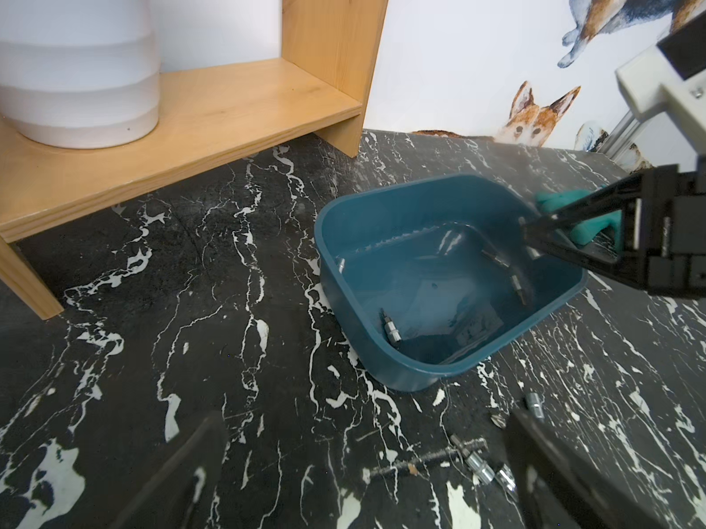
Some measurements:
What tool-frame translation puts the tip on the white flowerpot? 0.175 m to the left, 0.106 m up and 0.137 m forward in the gripper frame.
